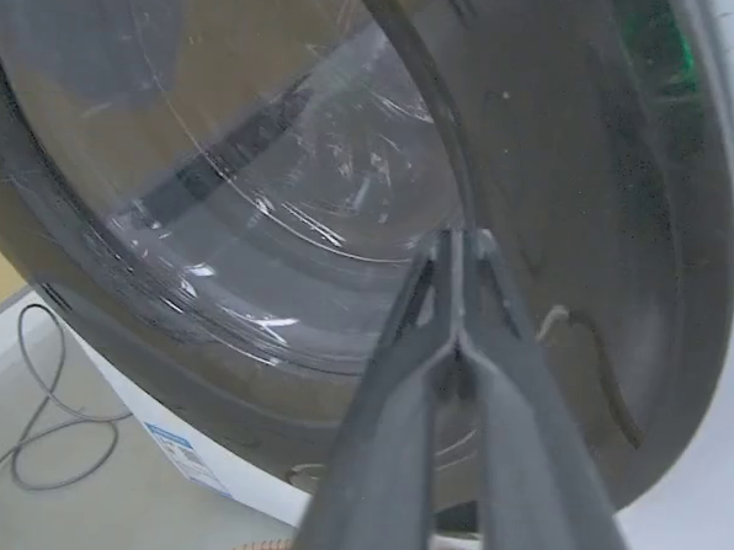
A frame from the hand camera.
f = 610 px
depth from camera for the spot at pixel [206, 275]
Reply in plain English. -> 0.428 m, roughly.
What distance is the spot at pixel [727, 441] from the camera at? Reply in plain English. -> It's 0.250 m away.
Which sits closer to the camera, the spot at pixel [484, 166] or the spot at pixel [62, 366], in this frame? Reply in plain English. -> Closer: the spot at pixel [484, 166]
